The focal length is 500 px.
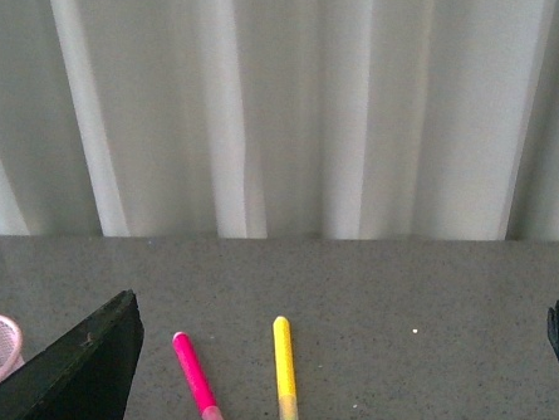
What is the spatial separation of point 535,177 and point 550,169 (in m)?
0.024

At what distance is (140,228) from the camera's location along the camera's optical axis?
0.665 metres

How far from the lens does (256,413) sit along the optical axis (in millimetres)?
425

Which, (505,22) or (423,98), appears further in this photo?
(423,98)

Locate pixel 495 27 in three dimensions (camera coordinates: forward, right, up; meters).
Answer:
(0.518, 0.231, 0.195)

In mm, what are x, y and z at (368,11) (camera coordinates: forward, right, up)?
(502, 91, 202)

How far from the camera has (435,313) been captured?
1.700 feet

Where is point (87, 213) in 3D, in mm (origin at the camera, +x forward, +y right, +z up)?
(705, -267, -4)

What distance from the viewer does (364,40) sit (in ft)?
1.696

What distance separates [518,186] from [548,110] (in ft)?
0.361

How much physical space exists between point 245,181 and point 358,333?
0.735 feet

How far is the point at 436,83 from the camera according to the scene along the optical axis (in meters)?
0.571

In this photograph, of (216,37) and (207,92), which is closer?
(216,37)

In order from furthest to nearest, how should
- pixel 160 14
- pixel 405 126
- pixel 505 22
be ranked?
pixel 405 126
pixel 160 14
pixel 505 22

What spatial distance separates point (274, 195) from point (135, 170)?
0.578 feet

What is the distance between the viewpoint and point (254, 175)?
0.606 meters

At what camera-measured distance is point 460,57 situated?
1.791 ft

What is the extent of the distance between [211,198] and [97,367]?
586mm

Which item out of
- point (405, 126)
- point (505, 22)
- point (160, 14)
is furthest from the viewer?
point (405, 126)

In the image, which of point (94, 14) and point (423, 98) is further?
point (423, 98)

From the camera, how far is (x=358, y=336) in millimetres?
496

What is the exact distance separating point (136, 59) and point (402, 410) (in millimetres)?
452

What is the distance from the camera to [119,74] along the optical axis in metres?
0.560
